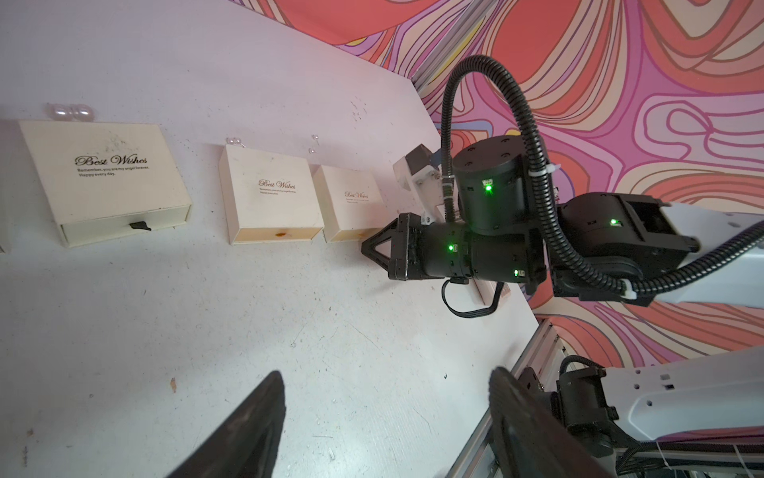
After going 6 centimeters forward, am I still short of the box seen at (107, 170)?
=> Yep
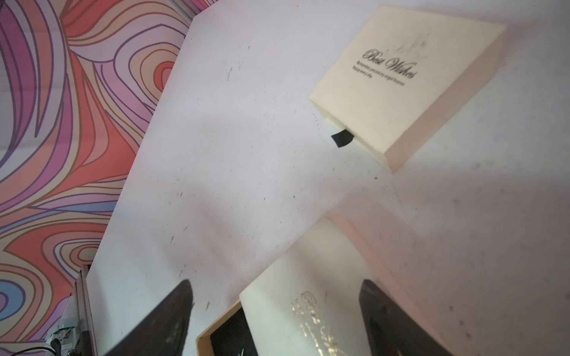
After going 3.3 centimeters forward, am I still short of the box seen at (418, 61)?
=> Yep
